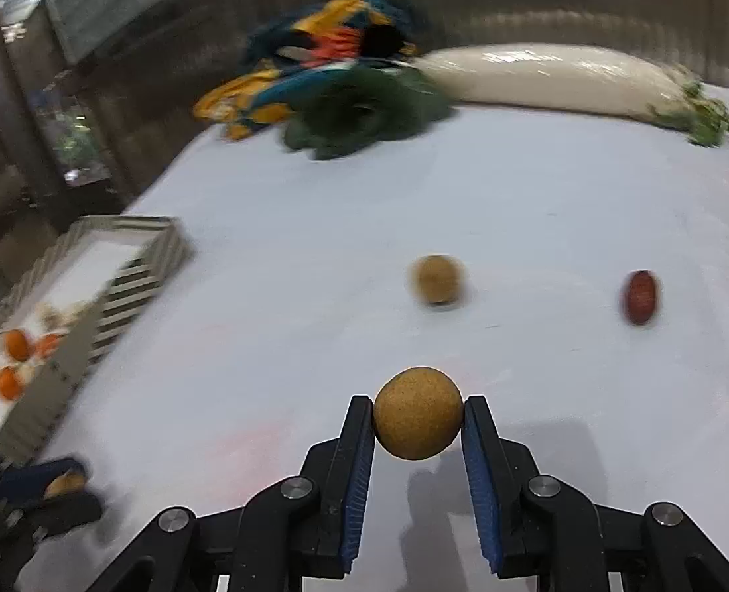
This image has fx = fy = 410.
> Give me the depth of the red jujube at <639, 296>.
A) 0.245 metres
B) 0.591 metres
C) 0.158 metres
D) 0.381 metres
C
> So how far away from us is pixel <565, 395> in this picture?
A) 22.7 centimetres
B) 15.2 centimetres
B
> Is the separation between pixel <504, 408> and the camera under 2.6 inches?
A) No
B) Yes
A
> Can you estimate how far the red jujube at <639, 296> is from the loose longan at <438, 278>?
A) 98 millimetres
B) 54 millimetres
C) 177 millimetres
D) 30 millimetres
A
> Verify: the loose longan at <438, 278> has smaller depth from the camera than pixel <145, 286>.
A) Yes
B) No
A
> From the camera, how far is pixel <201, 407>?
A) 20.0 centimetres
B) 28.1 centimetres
A
